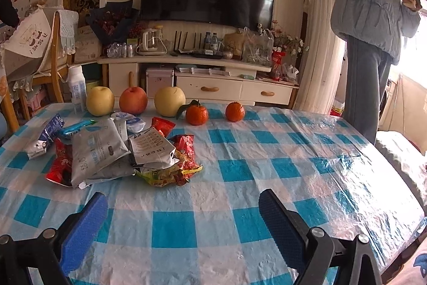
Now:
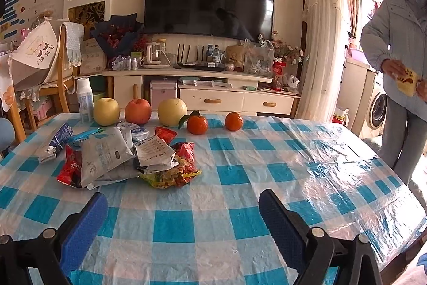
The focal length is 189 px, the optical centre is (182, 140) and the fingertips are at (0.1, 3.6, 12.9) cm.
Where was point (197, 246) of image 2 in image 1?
[199, 252]
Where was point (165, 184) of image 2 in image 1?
[163, 182]
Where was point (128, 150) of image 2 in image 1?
[123, 145]
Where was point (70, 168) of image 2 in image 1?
[60, 164]
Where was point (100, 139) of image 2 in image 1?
[92, 133]
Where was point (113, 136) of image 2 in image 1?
[107, 129]
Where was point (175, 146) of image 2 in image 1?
[173, 139]
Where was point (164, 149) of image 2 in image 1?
[163, 144]
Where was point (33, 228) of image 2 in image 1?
[23, 232]
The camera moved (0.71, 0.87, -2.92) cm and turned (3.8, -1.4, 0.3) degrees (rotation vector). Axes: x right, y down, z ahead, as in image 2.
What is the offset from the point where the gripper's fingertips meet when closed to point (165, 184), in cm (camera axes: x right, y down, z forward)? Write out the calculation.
In image 1: (163, 182)
Lens distortion: small
With the camera's turn undone = (163, 182) rotated by (-3.8, 1.4, -0.3) degrees = (168, 195)
Shift in y = 195 − 184 = 11 px
Pixels from centre = 195 − 140 = 55 px
Depth = (focal length × move down − pixels from centre × move ahead) / shift = (189 × 0.87 − 55 × (-2.92)) / 11 = (164.43 − (-160.6)) / 11 = 325.03 / 11 = 29.5 cm
Right of the camera ≈ -2.8 cm
Down from the camera ≈ 7.0 cm
Offset = (right, down, depth) − fingertips = (-2.8, 7.0, 29.5) − (0.1, 3.6, 12.9) = (-2.9, 3.4, 16.6) cm
Between the fingers? no
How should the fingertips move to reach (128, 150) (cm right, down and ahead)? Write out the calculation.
In image 1: (123, 145)
Lens distortion: small
With the camera's turn undone = (123, 145) rotated by (-3.8, 1.4, -0.3) degrees = (128, 158)
Shift in y = 158 − 150 = 8 px, too small to triangulate
Estimated depth ≈ 29.0 cm
Right of the camera ≈ -8.5 cm
Down from the camera ≈ 1.7 cm
Offset = (right, down, depth) − fingertips = (-8.5, 1.7, 29.0) − (0.1, 3.6, 12.9) = (-8.6, -1.9, 16.1) cm
Between the fingers? no
